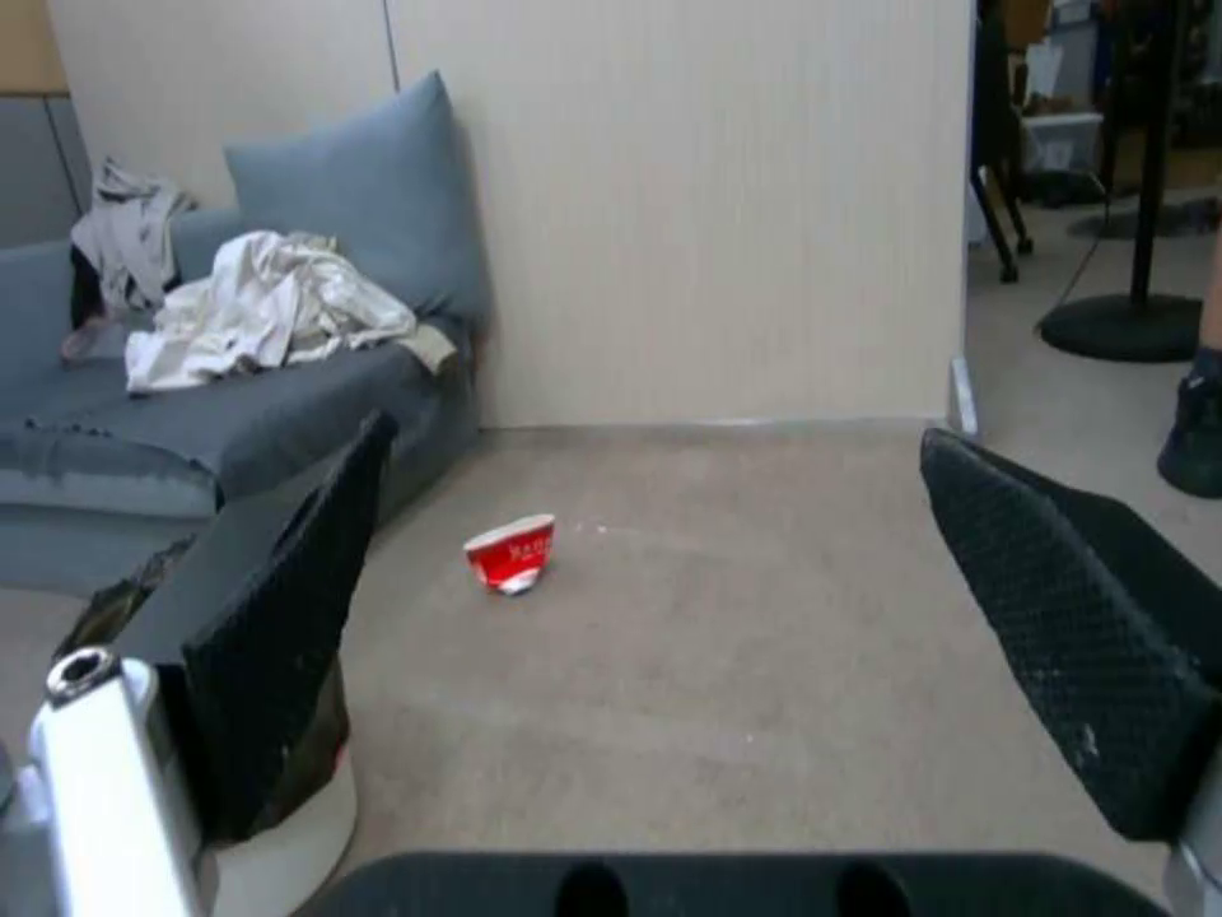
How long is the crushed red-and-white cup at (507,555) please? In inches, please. 5in.
